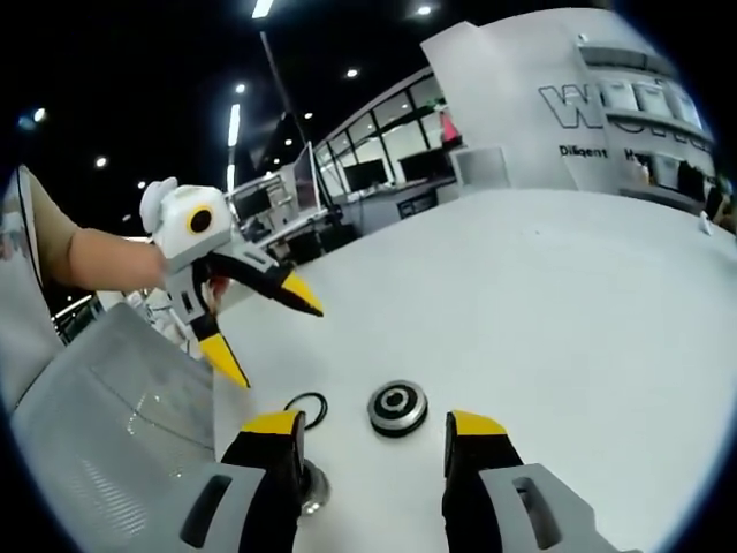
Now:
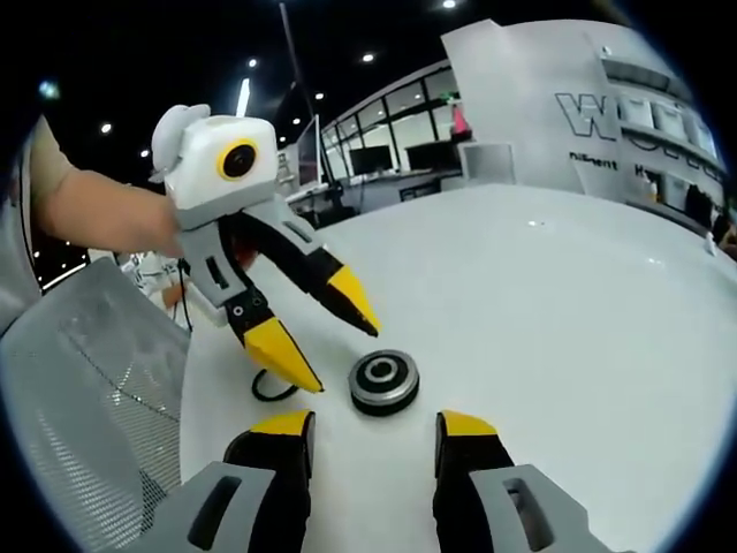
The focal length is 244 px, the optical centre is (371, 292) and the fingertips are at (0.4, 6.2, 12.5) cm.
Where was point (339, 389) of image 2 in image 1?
[359, 416]
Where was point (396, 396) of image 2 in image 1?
[409, 421]
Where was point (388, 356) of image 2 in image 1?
[399, 386]
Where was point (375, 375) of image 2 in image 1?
[390, 404]
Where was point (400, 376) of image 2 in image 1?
[411, 403]
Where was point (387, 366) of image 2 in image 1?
[399, 396]
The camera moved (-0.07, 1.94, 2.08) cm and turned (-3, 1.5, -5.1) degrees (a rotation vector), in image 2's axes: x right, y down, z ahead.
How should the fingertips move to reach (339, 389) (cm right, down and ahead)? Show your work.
In image 1: (359, 416)
Lens distortion: too large to triangulate
Estimated depth ≈ 15.6 cm
Right of the camera ≈ -2.2 cm
Down from the camera ≈ 6.6 cm
From the fingertips = (right, down, depth) - fingertips = (-2.2, 6.6, 15.6) - (0.4, 6.2, 12.5) = (-2.6, 0.4, 3.1) cm
If I closed now, would that point be between the fingertips? no
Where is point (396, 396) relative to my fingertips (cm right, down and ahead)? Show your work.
In image 1: (409, 421)
Lens distortion: too large to triangulate
Estimated depth ≈ 12.3 cm
Right of the camera ≈ 1.4 cm
Down from the camera ≈ 5.6 cm
From the fingertips = (right, down, depth) - fingertips = (1.4, 5.6, 12.3) - (0.4, 6.2, 12.5) = (1.0, -0.6, -0.2) cm
If I closed now, would that point be between the fingertips? yes
